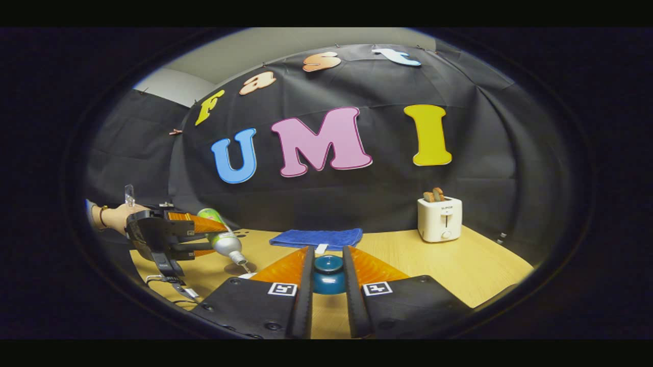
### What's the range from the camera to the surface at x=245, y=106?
About 54.2 cm

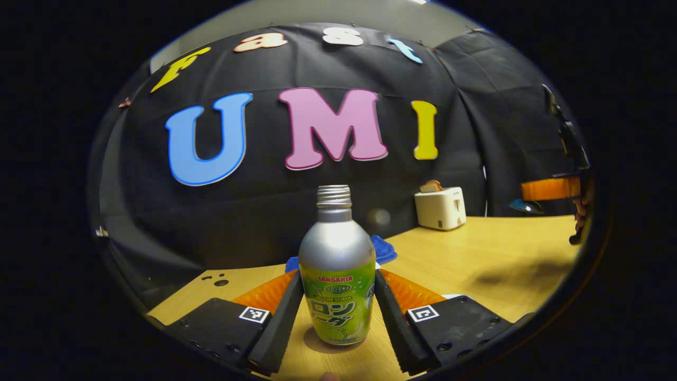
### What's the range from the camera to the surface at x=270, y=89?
About 41.1 cm

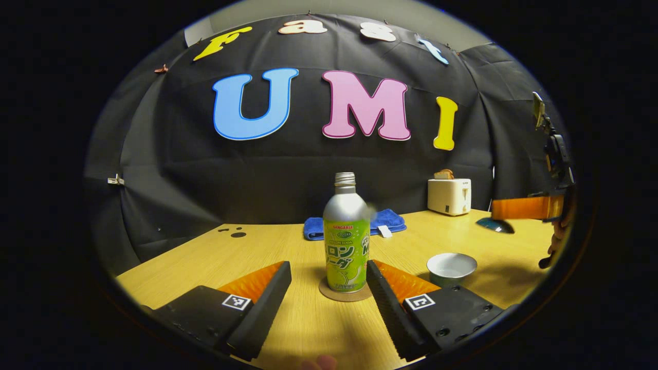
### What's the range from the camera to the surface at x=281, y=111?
About 45.9 cm

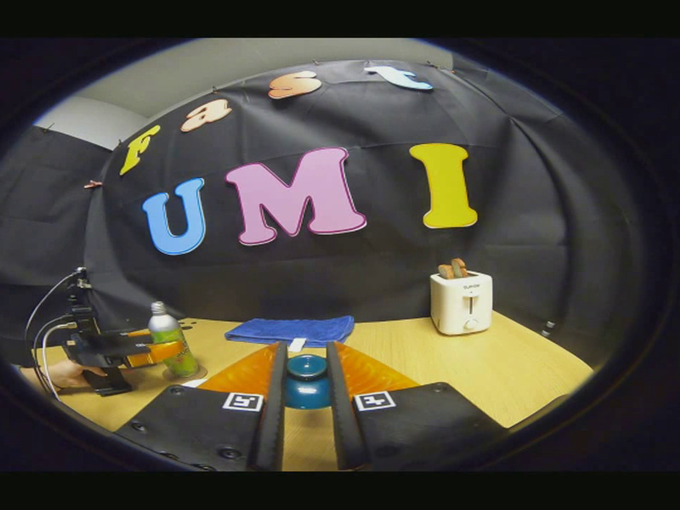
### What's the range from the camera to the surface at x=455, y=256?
About 50.5 cm

